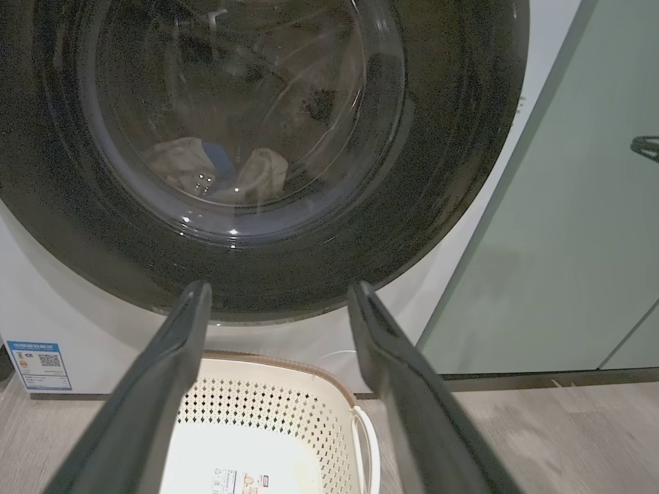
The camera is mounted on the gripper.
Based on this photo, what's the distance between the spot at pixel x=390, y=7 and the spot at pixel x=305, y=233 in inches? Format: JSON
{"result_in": 8.9}
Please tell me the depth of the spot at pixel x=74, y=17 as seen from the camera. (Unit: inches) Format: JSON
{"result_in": 9.8}
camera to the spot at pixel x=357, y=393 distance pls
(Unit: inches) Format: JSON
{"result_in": 24.8}
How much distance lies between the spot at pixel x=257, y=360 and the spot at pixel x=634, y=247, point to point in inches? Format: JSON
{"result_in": 21.9}
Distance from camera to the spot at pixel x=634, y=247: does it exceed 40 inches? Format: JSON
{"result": false}
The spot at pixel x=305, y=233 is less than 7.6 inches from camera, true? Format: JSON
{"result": false}
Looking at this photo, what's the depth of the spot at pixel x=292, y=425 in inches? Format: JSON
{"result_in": 20.8}
